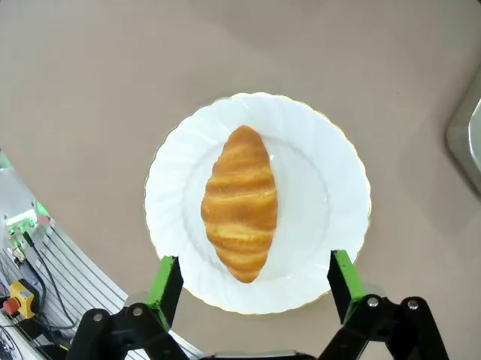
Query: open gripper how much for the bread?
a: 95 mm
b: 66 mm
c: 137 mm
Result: b
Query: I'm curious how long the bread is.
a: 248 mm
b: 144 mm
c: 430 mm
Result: b
